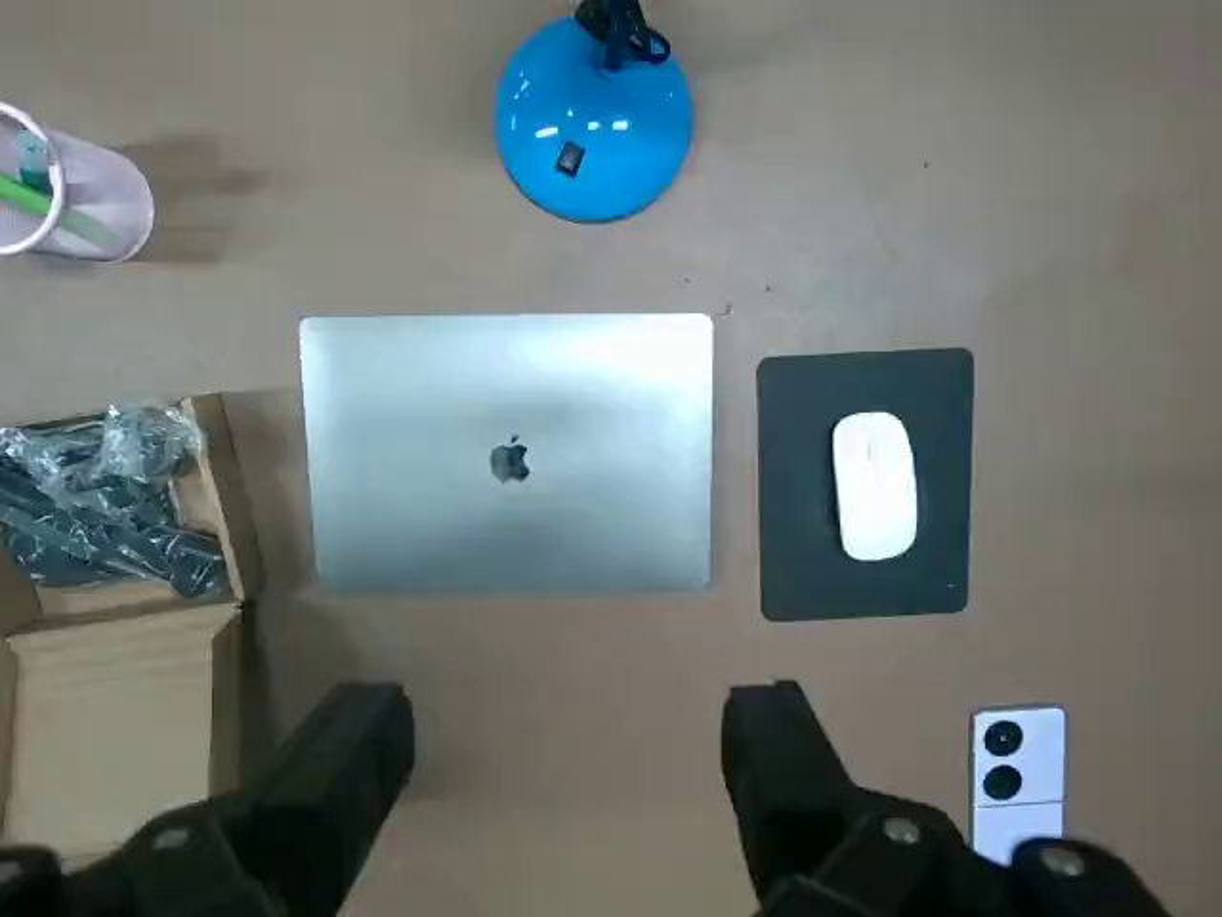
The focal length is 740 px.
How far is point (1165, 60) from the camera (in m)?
0.516
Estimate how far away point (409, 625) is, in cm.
58.4
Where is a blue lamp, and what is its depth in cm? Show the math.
Position in the image: (592, 111)
Endpoints: (506, 172), (678, 65)
Size in pixels = √((678 - 506)² + (172 - 65)²) = 203 px
Physical size ≈ 14.0 cm
Depth = focal length × physical size / size in pixels = 740 × 14.0 / 203 = 51.0 cm
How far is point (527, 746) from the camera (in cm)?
60.0
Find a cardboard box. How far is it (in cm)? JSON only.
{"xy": [119, 679], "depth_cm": 53.5}
